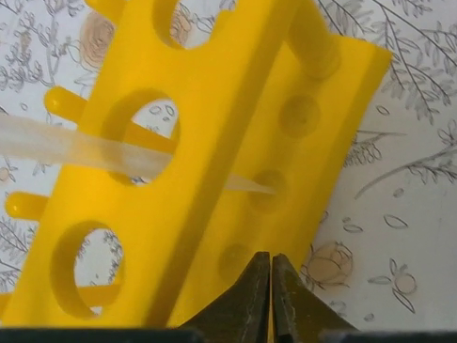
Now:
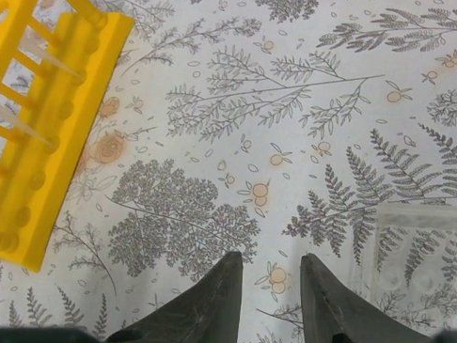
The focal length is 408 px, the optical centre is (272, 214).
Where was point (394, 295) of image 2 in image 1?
out of view
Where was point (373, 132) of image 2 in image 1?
out of view
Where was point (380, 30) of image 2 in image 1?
out of view
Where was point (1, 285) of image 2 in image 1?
out of view
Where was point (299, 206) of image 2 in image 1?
out of view
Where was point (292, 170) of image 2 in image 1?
out of view
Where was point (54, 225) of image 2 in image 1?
out of view
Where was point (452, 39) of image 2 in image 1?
out of view
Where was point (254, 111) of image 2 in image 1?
out of view
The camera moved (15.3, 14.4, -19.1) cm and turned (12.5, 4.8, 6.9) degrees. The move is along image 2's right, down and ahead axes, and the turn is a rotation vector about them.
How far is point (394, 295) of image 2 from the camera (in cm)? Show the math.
In image 1: out of view, so can't triangulate
Estimated depth ≈ 23.4 cm
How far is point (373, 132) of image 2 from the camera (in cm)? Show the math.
In image 1: out of view, so can't triangulate
Estimated depth ≈ 26.6 cm
